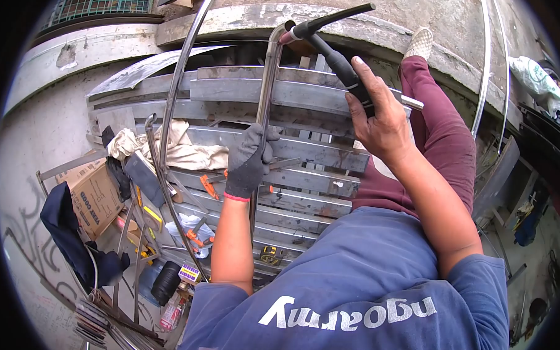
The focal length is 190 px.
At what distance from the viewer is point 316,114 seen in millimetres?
381

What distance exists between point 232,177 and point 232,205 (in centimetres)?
5.7

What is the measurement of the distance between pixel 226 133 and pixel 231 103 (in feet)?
0.252

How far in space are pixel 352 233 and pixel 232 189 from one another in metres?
0.250

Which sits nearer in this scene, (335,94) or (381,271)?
(381,271)

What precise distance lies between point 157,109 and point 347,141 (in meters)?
0.530

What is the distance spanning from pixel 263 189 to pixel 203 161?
182 millimetres

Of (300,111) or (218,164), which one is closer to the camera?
(300,111)

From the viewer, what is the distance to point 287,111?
390mm

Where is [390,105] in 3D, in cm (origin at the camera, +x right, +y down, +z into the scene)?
(15.2, -9.9, 22.0)

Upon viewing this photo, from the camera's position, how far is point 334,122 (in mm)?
376

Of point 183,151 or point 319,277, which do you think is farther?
point 183,151

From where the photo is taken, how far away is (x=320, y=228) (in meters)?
0.538

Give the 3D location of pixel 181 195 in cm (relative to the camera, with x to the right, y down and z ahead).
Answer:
(-35.1, 7.1, 61.1)

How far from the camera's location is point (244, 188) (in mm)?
365

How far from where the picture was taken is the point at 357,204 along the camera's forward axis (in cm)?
52.9

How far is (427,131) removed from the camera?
47.0 centimetres

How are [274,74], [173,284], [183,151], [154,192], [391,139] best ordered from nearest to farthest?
1. [391,139]
2. [274,74]
3. [183,151]
4. [154,192]
5. [173,284]

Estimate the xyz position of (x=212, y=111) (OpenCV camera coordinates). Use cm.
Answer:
(-16.5, -15.4, 42.3)

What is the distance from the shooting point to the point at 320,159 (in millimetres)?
433

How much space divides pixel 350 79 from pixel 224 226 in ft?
1.170

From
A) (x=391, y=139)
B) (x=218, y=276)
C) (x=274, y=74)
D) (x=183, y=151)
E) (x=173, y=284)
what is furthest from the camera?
(x=173, y=284)

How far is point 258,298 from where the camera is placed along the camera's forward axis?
0.242m
